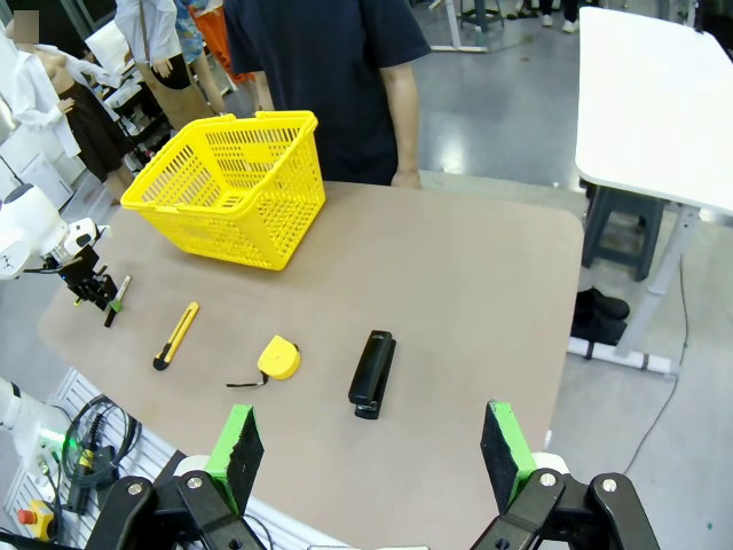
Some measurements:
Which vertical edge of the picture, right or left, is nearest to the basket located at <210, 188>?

left

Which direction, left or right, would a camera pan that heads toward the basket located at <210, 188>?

left

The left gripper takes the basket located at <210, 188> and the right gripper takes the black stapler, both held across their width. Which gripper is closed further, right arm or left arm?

right arm

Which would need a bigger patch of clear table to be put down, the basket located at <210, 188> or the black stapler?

the basket

